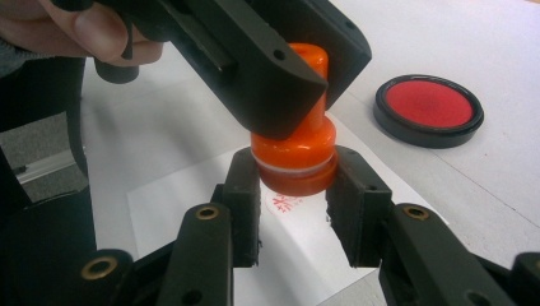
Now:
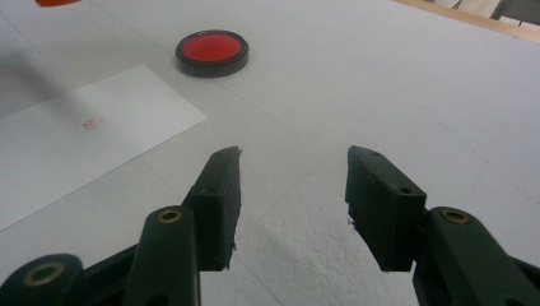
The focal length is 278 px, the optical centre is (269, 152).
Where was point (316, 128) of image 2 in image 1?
out of view
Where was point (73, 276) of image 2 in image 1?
on the gripper
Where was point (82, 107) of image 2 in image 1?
hidden
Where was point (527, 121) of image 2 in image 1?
out of view
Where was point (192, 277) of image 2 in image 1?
on the gripper
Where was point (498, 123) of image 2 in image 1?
out of view
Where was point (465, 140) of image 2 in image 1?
out of view
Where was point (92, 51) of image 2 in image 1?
hidden
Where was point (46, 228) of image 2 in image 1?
out of view
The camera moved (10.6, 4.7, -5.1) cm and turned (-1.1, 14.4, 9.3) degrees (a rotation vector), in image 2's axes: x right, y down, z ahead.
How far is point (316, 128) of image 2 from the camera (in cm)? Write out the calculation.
Match in image 1: out of view, so can't triangulate
Depth ≈ 20.7 cm
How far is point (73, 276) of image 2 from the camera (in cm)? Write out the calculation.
Match in image 1: it moves with the camera, so can't triangulate
Depth ≈ 5.2 cm
